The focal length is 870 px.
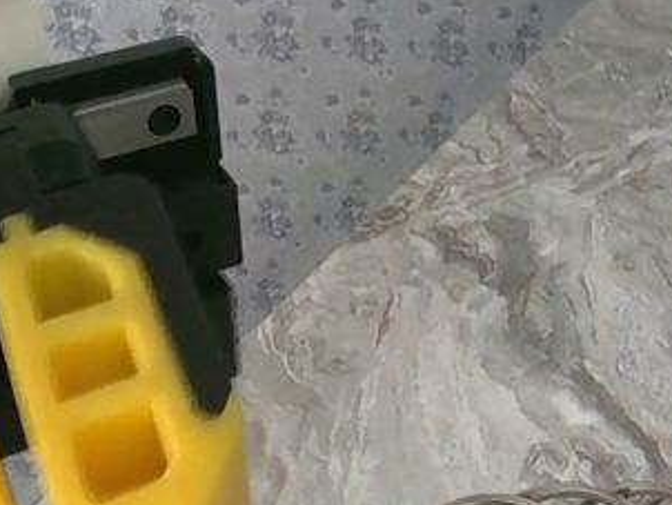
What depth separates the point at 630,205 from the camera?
63.0 centimetres

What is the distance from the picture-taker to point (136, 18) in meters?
0.698

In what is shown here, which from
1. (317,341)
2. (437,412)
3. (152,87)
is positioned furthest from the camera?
(317,341)

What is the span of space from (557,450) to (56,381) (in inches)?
19.20

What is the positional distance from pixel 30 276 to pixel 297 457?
1.925 ft

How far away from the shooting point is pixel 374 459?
629 millimetres

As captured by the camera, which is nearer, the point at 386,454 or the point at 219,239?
the point at 219,239

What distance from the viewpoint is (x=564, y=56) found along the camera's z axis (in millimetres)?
768

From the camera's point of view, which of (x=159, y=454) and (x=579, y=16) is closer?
(x=159, y=454)

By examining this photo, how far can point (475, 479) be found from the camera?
1.875 feet

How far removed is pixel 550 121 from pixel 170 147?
0.615m

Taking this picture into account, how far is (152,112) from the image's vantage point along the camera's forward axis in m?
0.152

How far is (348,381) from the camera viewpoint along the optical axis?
0.692 metres

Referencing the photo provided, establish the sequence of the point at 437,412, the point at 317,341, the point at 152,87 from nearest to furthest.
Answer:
1. the point at 152,87
2. the point at 437,412
3. the point at 317,341

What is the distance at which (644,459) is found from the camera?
51.4 centimetres

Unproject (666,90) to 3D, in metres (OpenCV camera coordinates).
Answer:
(0.243, -0.120, 0.675)

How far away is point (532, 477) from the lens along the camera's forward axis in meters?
0.550

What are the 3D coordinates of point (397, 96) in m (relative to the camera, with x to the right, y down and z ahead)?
(0.056, -0.146, 0.833)

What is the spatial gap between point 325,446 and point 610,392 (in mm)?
218

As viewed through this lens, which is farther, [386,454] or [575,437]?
[386,454]

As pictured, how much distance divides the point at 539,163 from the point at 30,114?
61.7 centimetres

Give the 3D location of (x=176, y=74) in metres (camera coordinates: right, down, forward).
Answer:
(-0.028, -0.032, 0.153)

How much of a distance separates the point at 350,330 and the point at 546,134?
22.4 cm
